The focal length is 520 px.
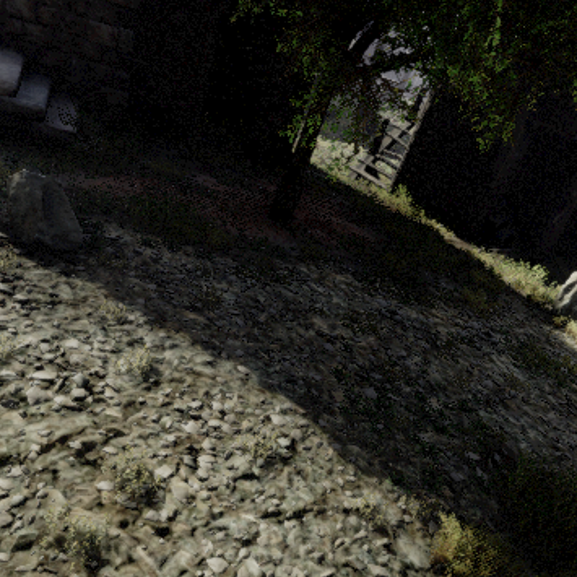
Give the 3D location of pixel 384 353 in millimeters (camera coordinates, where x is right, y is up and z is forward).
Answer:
(1550, -1081, 8196)

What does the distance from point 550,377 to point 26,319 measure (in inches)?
351

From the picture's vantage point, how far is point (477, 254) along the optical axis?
15.0m

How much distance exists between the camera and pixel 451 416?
7.19 meters

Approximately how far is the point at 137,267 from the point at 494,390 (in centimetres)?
606

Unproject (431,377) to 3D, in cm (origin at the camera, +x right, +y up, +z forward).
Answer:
(228, -145, 803)

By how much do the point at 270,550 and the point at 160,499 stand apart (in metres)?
1.04

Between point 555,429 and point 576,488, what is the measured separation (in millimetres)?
2498

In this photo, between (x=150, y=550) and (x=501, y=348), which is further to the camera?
(x=501, y=348)

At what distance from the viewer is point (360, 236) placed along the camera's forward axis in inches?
518

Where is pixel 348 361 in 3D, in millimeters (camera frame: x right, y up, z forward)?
(902, -1119, 7576)

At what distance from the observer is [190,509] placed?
4299mm

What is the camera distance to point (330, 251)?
454 inches

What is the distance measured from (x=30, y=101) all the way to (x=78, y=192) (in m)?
2.67

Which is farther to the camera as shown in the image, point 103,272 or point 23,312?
point 103,272

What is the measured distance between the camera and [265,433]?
551 cm

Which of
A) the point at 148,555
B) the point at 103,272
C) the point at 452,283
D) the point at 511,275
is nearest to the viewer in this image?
the point at 148,555

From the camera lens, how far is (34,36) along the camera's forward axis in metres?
12.6

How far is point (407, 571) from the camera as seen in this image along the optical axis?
4448 millimetres

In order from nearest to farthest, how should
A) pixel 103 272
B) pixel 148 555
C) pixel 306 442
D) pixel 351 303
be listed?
pixel 148 555 → pixel 306 442 → pixel 103 272 → pixel 351 303

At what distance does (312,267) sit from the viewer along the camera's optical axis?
34.0 ft

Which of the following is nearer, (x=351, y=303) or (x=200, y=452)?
(x=200, y=452)

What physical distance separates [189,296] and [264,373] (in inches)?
72.2
